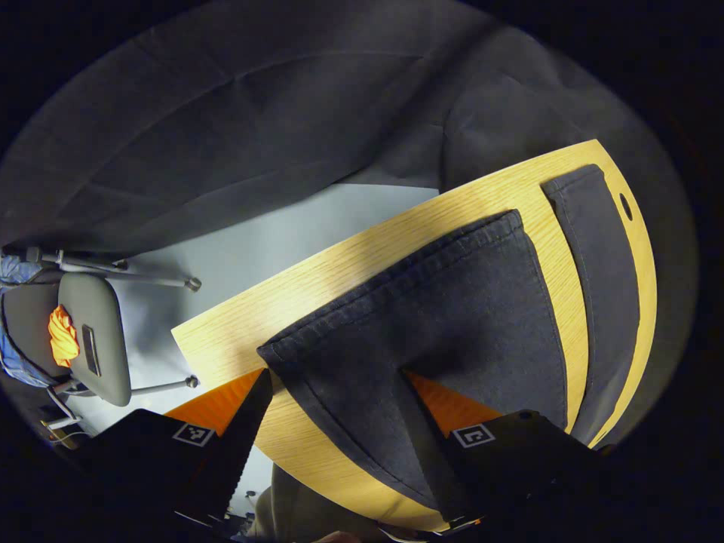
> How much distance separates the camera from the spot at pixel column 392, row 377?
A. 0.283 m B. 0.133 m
B
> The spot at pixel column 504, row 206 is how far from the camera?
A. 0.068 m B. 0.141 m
B
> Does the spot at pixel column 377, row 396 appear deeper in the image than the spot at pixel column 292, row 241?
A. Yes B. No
B
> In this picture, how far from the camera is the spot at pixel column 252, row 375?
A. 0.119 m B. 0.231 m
A
